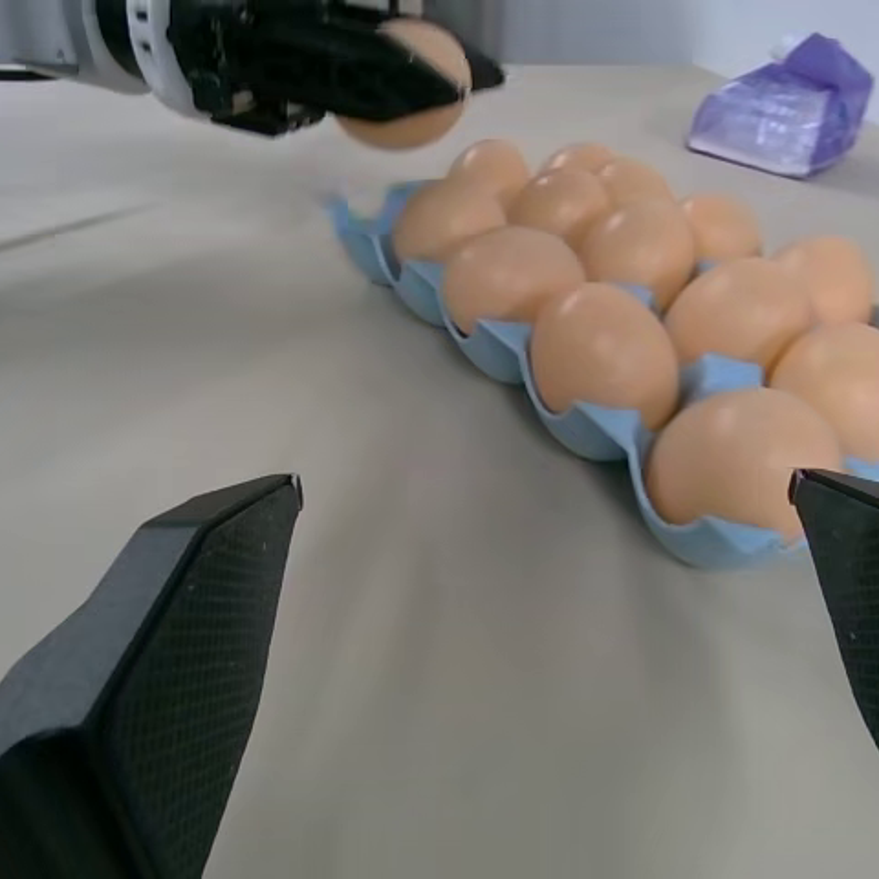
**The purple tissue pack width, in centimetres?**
9.1

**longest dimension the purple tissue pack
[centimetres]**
13.5

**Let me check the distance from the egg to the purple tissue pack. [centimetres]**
37.9

